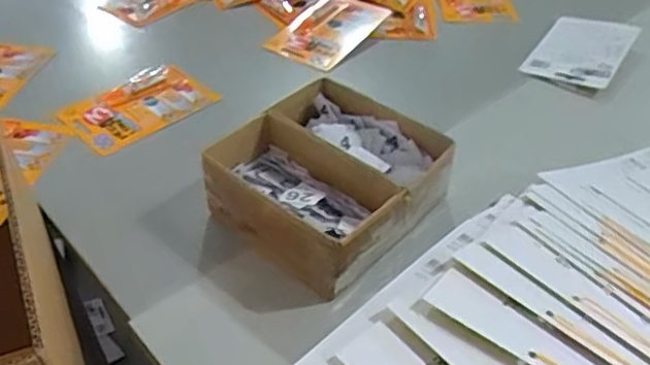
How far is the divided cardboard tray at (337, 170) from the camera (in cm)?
59.9
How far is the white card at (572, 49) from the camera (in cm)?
81.0
